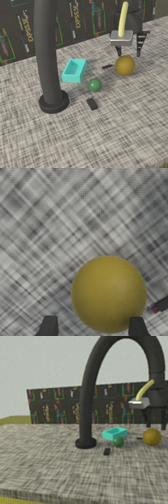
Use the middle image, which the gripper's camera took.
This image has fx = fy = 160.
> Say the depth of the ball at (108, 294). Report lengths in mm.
113 mm or so.
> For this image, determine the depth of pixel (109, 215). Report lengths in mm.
Estimated at 157 mm.
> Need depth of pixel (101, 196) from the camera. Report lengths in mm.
Its depth is about 152 mm.
